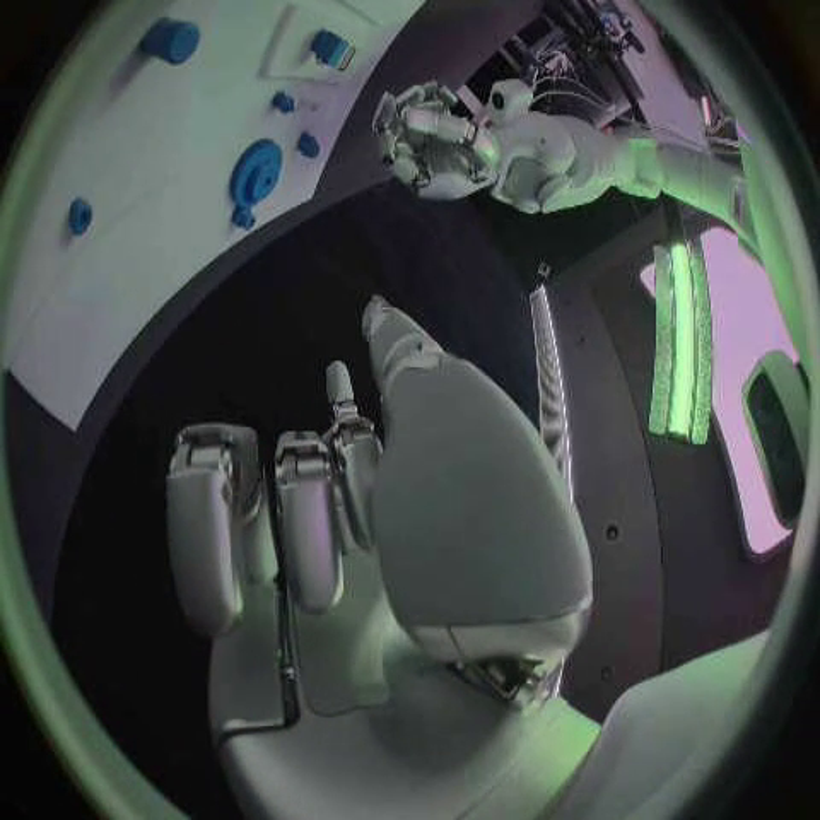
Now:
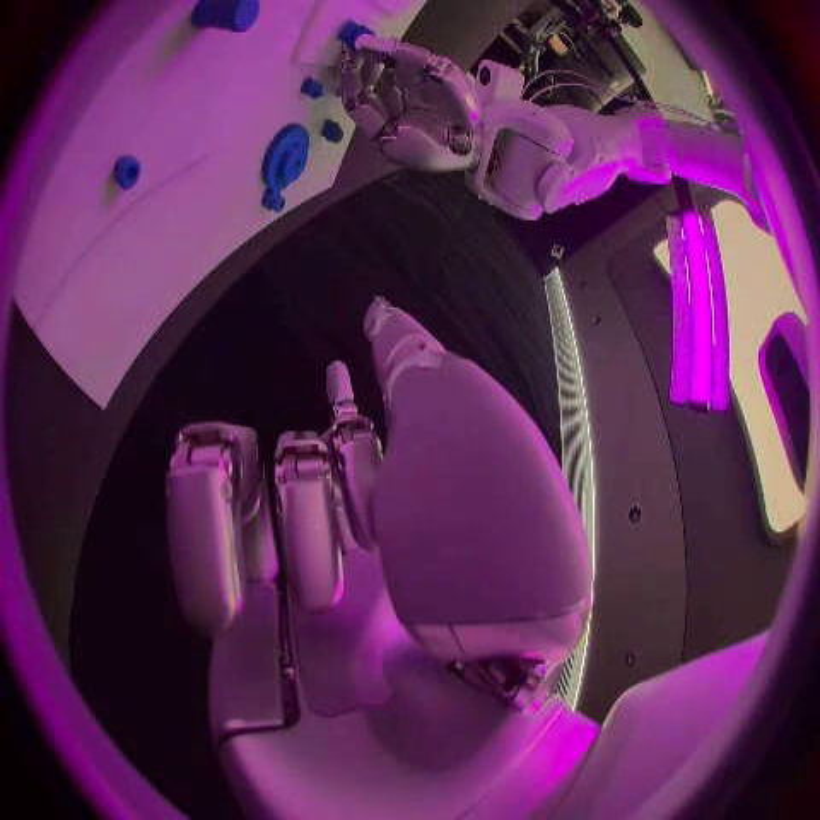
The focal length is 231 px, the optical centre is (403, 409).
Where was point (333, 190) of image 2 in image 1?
[311, 204]
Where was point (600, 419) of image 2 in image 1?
[580, 437]
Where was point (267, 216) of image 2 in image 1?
[237, 233]
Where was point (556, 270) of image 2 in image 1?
[541, 288]
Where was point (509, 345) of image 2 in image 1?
[491, 362]
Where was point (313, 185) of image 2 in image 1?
[288, 200]
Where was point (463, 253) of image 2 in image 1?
[449, 268]
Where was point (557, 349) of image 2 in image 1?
[540, 366]
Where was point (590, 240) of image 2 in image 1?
[576, 260]
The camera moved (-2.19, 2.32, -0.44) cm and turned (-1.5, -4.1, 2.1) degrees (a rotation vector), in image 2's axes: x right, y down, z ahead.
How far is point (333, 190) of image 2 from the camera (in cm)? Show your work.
Same point in image 1: (311, 204)
Lens distortion: too large to triangulate
Depth ≈ 32.6 cm
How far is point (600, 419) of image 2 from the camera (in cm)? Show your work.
Same point in image 1: (580, 437)
Lens distortion: too large to triangulate
Depth ≈ 125.0 cm
